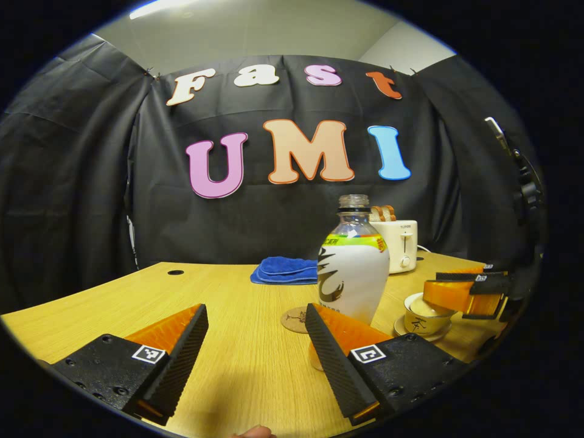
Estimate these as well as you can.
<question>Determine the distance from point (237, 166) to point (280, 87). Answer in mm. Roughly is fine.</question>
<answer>503 millimetres.</answer>
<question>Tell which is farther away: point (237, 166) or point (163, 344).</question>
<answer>Point (237, 166).</answer>
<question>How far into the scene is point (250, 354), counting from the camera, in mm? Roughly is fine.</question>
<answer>178 millimetres.</answer>
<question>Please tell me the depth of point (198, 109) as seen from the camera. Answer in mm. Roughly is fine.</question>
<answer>689 millimetres.</answer>
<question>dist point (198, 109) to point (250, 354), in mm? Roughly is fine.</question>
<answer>992 millimetres.</answer>
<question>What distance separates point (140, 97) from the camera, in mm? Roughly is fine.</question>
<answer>597 millimetres.</answer>
